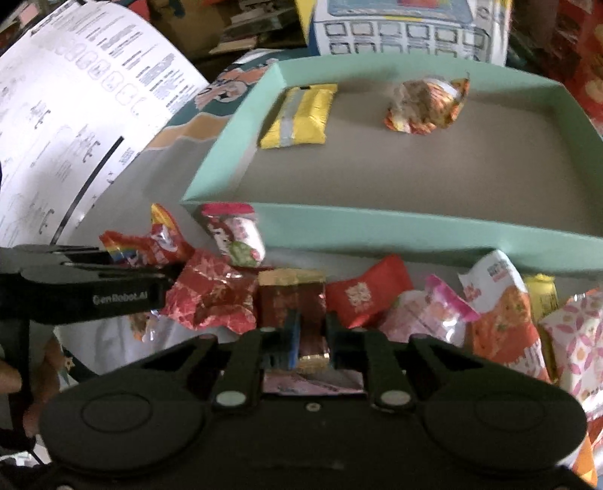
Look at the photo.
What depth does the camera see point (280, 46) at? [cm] 47.9 cm.
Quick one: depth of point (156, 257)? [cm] 18.5 cm.
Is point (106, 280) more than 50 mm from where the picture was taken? Yes.
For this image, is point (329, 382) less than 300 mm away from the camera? Yes.
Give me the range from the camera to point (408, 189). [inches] 9.0 in.
